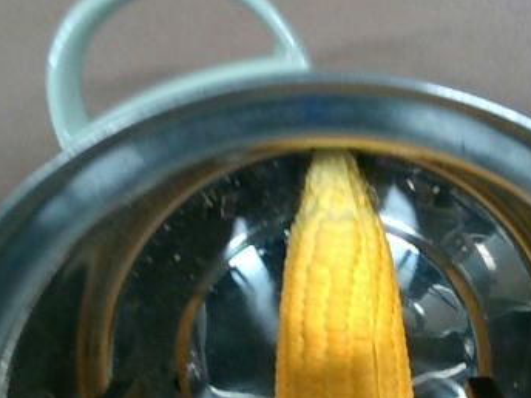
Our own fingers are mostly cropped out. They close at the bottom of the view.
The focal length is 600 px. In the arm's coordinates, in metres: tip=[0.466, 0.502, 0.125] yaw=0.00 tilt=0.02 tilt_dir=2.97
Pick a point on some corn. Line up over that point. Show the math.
Corn: pixel (344, 341)
Where the gripper would land: (309, 370)
Error right in the picture: about 0.010 m
Error up in the picture: about 0.008 m
Picture right, in the arm's axes = (cos(yaw), sin(yaw)) = (cos(0.00), sin(0.00)) = (1.000, 0.000)
Picture up, in the arm's axes = (-sin(yaw), cos(yaw)) = (0.000, 1.000)
Move = error right * picture right + error up * picture up = 0.010 * (1.000, 0.000) + 0.008 * (0.000, 1.000) = (0.010, 0.008) m
Goal = tip + move = (0.466, 0.502) + (0.010, 0.008) = (0.476, 0.510) m
Length of the move = sqrt(0.010^2 + 0.008^2) = 0.013 m
Lined up already (within 0.02 m)? 0.013 < 0.02, so yes
